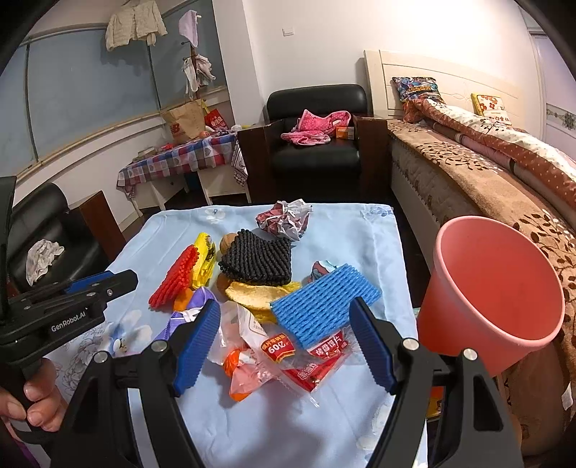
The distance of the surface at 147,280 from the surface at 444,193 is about 787 mm.
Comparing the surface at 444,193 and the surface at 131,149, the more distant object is the surface at 131,149.
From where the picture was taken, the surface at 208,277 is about 279 mm away.
